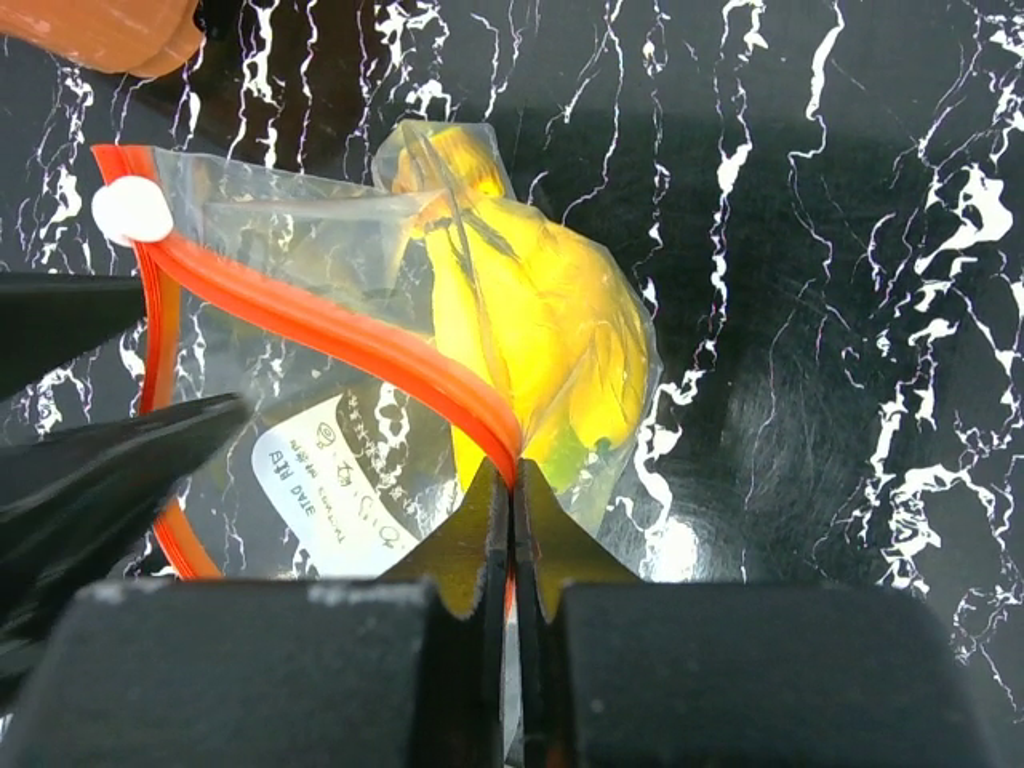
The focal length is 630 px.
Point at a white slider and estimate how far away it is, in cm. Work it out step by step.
Location: (130, 207)
Edge pixels: (116, 179), (144, 242)
Size in the image = √((144 − 116)² + (242 − 179)²) = 69 px
Physical size ≈ 1.6 cm
Depth = focal length × physical size / size in the image = 630 × 1.6 / 69 = 14.6 cm
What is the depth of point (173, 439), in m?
0.166
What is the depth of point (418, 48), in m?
0.394
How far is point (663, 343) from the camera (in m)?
0.361
